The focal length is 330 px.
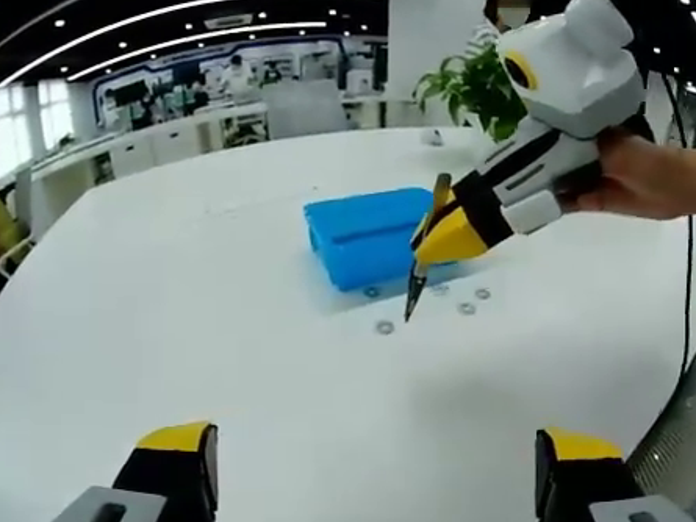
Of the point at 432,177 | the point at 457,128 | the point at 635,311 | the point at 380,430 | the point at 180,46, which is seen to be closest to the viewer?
the point at 380,430

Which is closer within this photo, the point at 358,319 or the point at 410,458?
the point at 410,458

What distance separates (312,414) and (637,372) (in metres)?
0.285

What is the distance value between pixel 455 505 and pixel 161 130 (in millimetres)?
2695

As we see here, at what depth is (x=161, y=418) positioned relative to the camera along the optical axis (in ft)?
0.676

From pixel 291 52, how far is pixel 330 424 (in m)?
5.069

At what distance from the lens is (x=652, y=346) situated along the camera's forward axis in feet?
0.717

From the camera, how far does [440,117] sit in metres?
2.447

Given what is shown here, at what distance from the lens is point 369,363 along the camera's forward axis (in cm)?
25.2

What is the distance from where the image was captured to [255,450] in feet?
0.618

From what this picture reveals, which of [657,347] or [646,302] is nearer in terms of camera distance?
[657,347]

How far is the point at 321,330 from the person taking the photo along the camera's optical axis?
28.7cm

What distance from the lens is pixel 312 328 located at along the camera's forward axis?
0.289m

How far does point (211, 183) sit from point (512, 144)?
0.652m

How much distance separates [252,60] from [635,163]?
202.10 inches

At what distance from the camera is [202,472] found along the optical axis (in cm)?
7.2

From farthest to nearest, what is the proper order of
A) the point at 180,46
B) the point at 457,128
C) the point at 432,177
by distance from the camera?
1. the point at 180,46
2. the point at 457,128
3. the point at 432,177

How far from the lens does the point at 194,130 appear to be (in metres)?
2.185

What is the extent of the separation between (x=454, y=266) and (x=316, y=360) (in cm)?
19.5

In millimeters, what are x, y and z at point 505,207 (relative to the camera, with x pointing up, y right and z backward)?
(30, 85, -163)

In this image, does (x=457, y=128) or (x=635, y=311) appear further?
(x=457, y=128)

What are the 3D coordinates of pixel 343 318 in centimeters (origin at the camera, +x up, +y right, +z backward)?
(-5.2, -0.5, -30.0)

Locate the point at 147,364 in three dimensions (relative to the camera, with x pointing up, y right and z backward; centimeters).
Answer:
(-9.3, -18.6, -25.2)
